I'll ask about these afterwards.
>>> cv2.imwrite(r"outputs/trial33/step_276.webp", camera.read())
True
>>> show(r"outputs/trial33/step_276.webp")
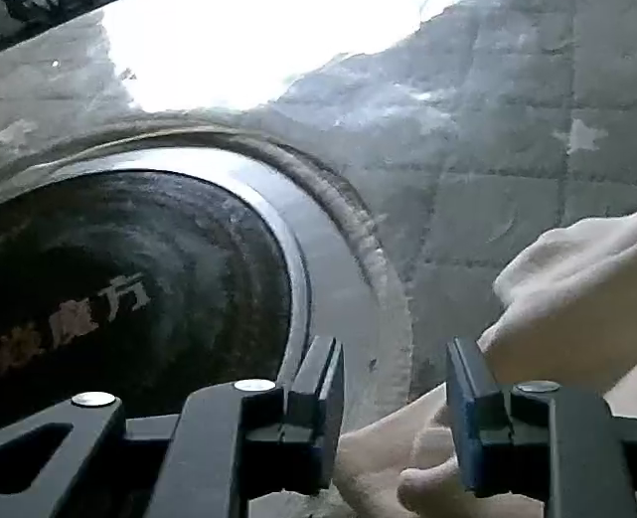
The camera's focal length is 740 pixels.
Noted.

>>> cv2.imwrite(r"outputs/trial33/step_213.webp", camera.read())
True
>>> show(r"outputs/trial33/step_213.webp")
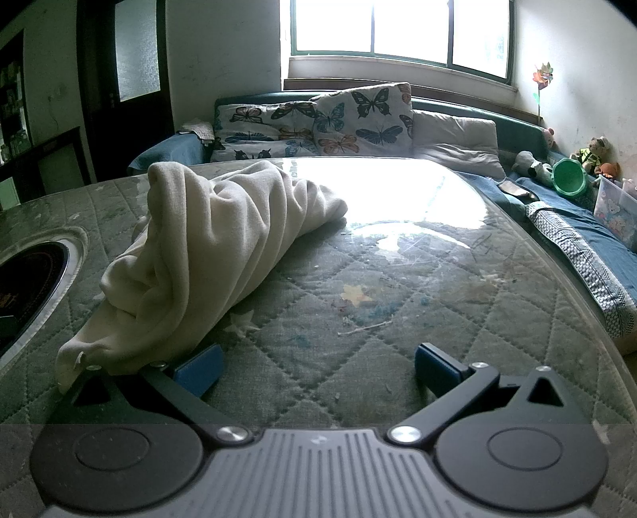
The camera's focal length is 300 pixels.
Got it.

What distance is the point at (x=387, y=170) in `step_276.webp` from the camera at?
approx. 326 millimetres

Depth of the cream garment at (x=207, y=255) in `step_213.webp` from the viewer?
approx. 143 millimetres

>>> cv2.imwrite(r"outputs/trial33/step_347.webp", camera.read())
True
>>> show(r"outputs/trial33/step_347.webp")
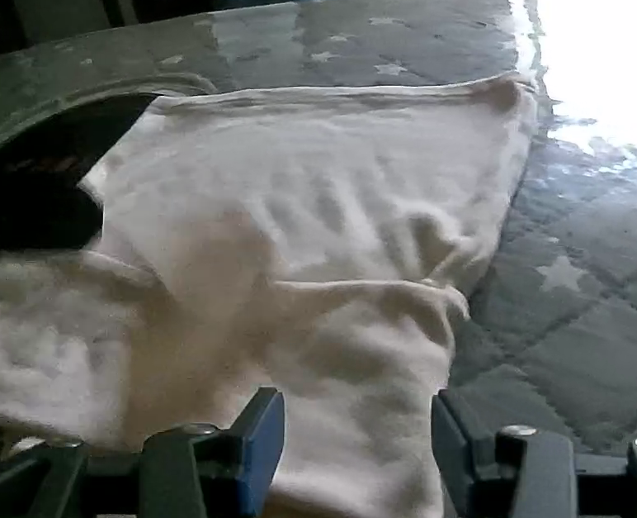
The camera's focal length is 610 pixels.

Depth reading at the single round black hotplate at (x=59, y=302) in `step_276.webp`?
approx. 311 millimetres

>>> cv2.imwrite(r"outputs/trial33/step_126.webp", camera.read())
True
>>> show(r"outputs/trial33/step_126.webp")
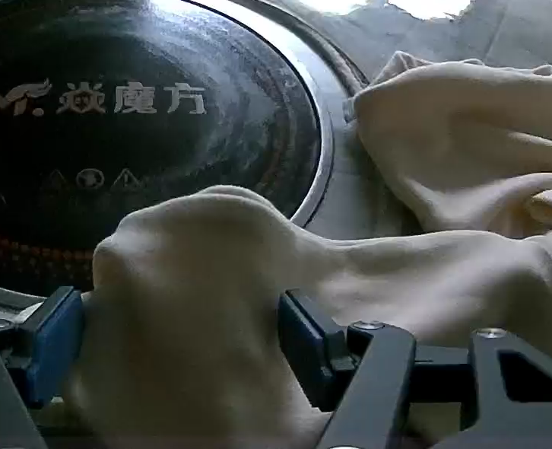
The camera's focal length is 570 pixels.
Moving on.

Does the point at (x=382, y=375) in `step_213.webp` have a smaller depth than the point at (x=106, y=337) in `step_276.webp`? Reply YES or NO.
YES

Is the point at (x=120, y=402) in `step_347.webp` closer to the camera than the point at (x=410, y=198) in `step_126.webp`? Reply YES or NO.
YES

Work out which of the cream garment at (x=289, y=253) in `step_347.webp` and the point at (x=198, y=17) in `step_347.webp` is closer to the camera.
the cream garment at (x=289, y=253) in `step_347.webp`

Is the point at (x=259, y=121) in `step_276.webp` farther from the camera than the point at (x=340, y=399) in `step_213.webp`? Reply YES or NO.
YES

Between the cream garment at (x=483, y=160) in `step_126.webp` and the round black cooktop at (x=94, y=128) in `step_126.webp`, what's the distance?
approx. 194 millimetres

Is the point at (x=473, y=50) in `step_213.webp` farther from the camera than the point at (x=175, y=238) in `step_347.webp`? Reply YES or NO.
YES

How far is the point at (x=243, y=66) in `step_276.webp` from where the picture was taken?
approx. 430 millimetres

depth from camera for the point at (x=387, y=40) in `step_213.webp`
approx. 1921 millimetres

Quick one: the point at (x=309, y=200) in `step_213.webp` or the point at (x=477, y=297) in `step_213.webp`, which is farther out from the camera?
the point at (x=309, y=200) in `step_213.webp`

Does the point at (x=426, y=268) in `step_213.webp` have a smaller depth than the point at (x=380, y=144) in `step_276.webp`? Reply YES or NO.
YES

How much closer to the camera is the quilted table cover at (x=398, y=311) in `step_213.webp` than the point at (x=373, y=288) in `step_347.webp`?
33 millimetres

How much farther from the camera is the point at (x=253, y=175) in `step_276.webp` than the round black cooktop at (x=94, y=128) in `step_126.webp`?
91 millimetres

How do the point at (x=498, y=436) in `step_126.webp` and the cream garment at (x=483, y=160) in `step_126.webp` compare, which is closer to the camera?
the point at (x=498, y=436) in `step_126.webp`

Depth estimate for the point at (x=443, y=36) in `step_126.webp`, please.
approx. 387 millimetres

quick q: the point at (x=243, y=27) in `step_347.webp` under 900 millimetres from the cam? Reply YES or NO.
YES

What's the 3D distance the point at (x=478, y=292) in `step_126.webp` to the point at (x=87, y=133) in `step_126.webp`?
approx. 187 millimetres

